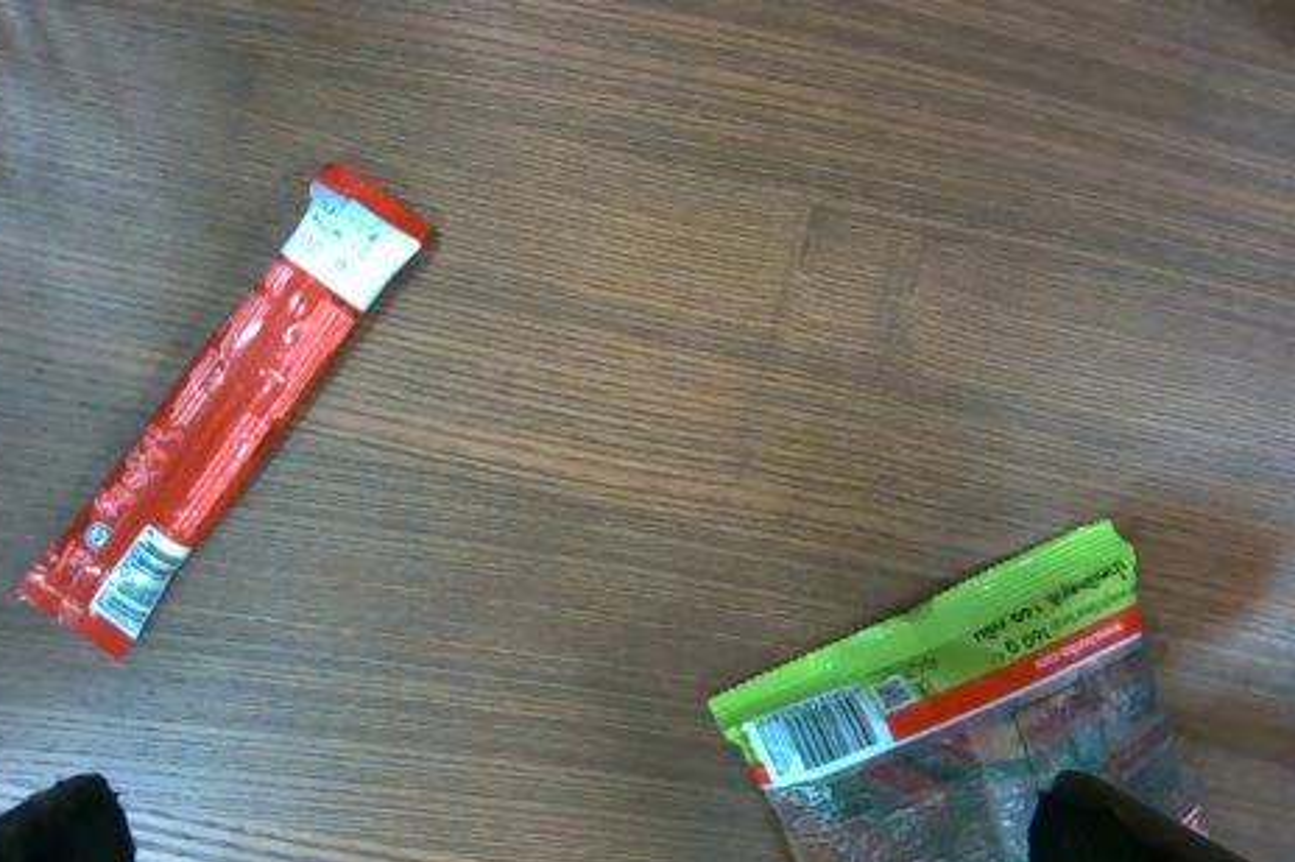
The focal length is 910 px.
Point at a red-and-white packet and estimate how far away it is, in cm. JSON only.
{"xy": [96, 584], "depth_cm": 25.4}
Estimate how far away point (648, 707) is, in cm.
28.2
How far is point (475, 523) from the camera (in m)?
0.27
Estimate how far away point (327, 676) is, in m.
0.27
